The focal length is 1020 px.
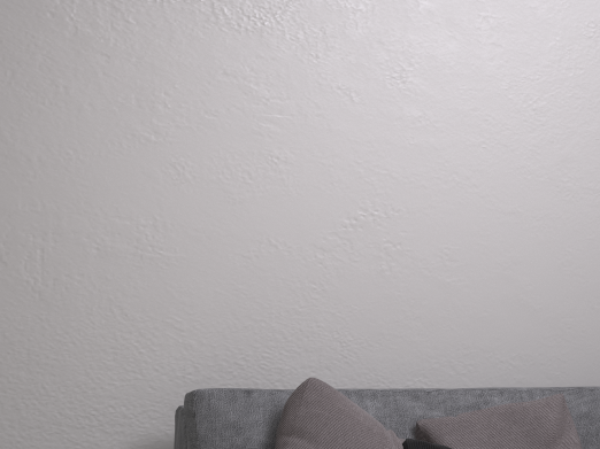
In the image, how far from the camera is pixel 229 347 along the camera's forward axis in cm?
261

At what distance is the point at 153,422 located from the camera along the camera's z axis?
8.34ft

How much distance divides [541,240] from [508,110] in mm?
384

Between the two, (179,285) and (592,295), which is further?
(592,295)

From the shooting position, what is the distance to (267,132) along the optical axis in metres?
2.68

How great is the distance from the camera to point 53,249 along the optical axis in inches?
98.4

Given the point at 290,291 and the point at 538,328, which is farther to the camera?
the point at 538,328

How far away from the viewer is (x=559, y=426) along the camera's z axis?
239cm

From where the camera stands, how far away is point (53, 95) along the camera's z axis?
8.28 feet

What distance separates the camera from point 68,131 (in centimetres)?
253

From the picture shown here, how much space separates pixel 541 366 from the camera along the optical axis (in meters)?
2.88

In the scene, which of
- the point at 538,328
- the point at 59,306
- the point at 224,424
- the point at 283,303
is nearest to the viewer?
the point at 224,424

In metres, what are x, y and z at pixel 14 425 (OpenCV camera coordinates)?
(-0.68, 0.48, 2.44)

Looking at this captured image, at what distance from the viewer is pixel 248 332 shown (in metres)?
2.63

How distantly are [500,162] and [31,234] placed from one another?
51.1 inches

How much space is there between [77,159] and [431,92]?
3.22ft

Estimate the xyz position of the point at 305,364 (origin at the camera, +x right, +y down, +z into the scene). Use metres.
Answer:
(0.01, 0.37, 2.67)

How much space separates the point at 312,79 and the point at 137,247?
2.12 feet

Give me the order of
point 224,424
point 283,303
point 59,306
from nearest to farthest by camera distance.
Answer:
point 224,424 < point 59,306 < point 283,303

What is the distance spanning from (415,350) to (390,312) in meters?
0.13

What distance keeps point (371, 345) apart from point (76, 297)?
2.59 feet

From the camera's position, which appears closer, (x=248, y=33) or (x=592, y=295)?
(x=248, y=33)

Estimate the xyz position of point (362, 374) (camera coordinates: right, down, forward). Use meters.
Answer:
(0.17, 0.40, 2.72)
